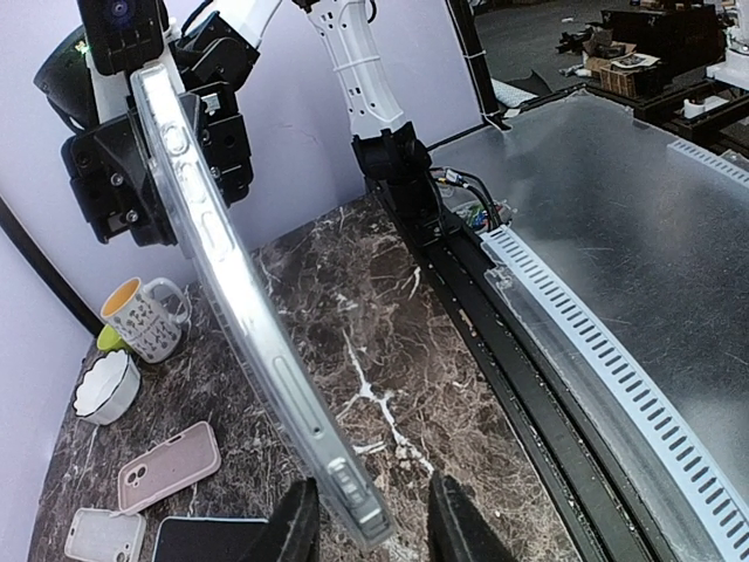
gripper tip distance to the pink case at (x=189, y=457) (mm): 403
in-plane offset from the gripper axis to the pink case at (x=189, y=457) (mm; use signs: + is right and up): (-208, -262)
